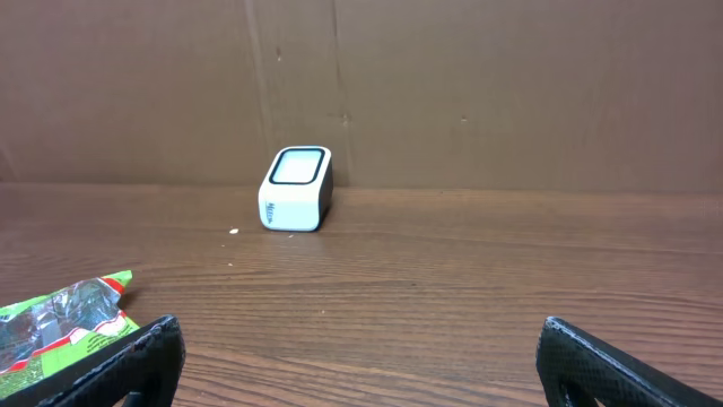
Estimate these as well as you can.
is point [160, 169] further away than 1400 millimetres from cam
No

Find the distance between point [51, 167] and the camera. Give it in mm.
804 millimetres

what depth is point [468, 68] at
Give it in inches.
21.7 inches

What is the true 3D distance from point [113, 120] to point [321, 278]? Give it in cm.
58.9 centimetres

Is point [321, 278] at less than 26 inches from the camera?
Yes

